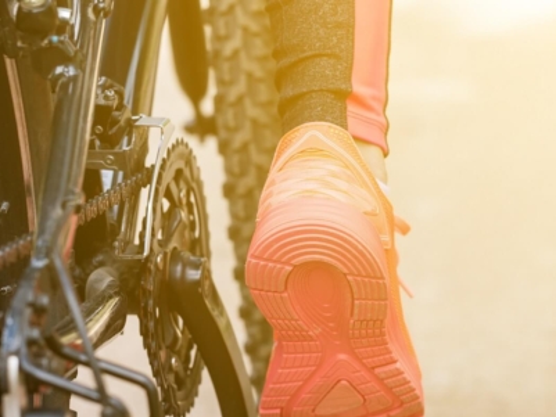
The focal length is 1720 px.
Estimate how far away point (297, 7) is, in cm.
114.0
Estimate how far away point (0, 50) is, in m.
0.999
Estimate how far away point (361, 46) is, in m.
1.133
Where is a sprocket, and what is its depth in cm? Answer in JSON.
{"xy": [154, 279], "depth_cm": 105.6}
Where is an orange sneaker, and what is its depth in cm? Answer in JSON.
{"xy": [332, 293], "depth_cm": 105.3}
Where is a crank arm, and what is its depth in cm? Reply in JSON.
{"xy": [222, 373], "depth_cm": 113.7}
